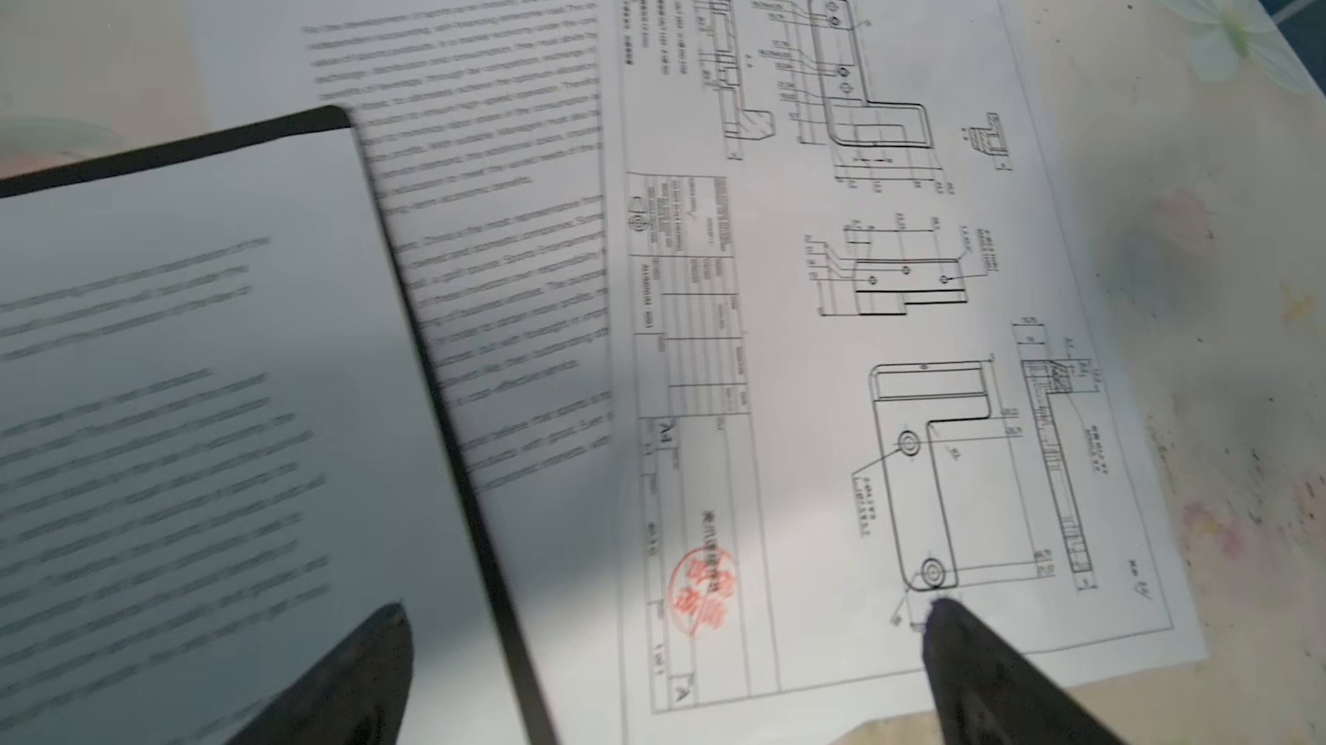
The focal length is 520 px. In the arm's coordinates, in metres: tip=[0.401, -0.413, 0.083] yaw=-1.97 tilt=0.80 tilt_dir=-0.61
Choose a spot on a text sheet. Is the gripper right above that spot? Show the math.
Text sheet: pixel (494, 137)
Spot straight below the gripper: (611, 573)
Gap right in the image ≈ -0.045 m
Gap up in the image ≈ 0.133 m
Image right, in the arm's axes = (cos(yaw), sin(yaw)) = (cos(-1.97), sin(-1.97)) = (-0.389, -0.921)
Image up, in the arm's axes = (-sin(yaw), cos(yaw)) = (0.921, -0.389)
Move = gap right × image right + gap up × image up = -0.045 × (-0.389, -0.921) + 0.133 × (0.921, -0.389) = (0.140, -0.010) m
Goal = tip + move = (0.401, -0.413) + (0.140, -0.010) = (0.541, -0.423) m
Distance to move = √(0.140² + (-0.010)²) = 0.140 m
Lined up (within 0.02 m)? 0.140 ≥ 0.02, so no
